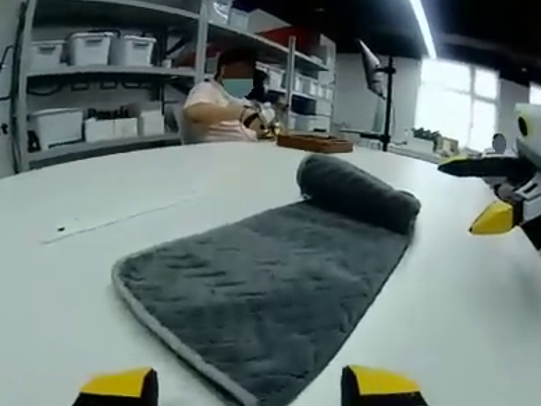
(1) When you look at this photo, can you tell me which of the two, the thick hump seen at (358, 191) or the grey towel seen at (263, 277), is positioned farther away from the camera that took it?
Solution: the thick hump
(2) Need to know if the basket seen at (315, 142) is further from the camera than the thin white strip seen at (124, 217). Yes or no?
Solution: yes
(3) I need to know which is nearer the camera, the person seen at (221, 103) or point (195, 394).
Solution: point (195, 394)
